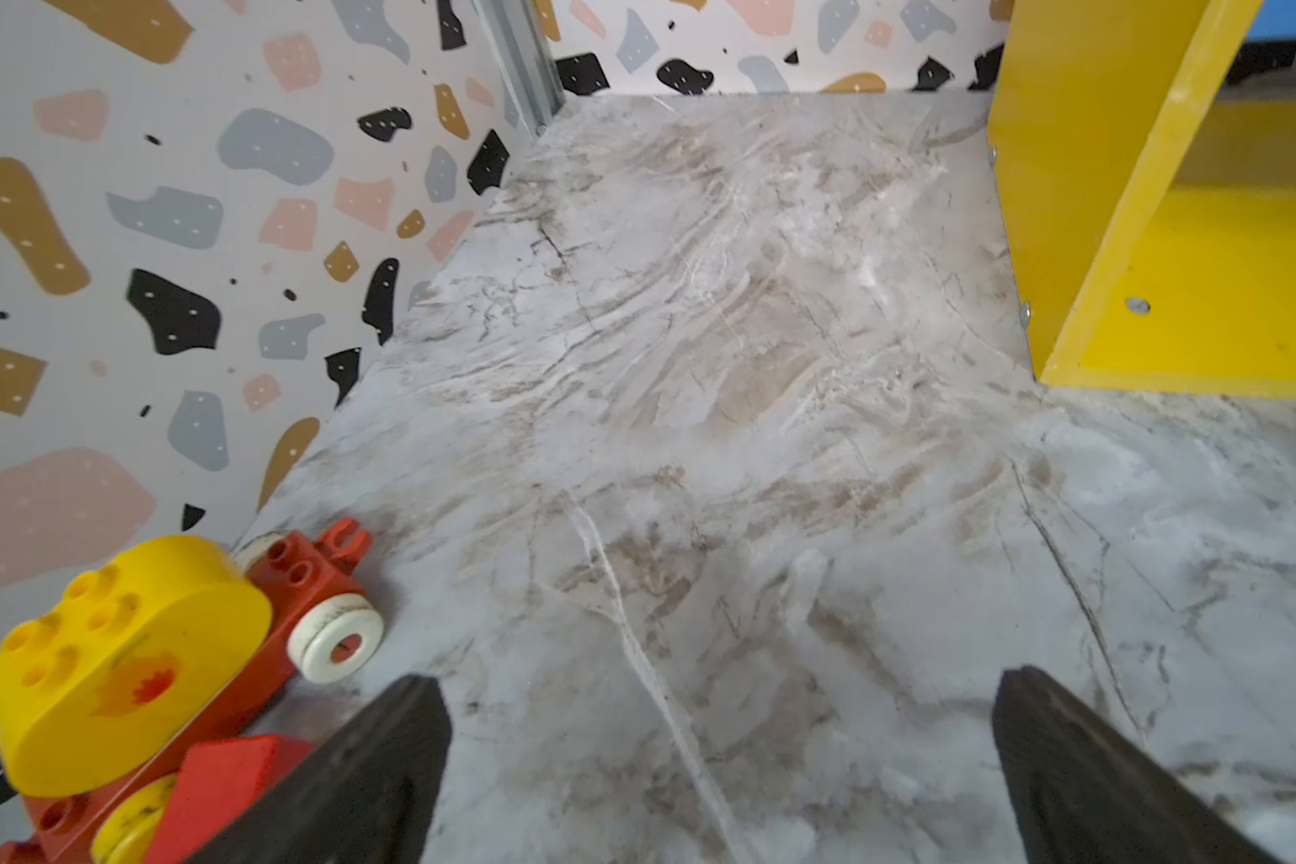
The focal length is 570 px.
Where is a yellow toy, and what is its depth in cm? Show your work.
Position in the image: (101, 676)
Opposite edges: (62, 597), (174, 734)
Size in the image = √((174 − 62)² + (734 − 597)²) = 177 px
Real size ≈ 5.1 cm
Distance = focal length × real size ÷ size in the image = 570 × 5.1 ÷ 177 = 16.4 cm
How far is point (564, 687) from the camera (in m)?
0.20
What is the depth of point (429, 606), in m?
0.22
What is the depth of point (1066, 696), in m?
0.08
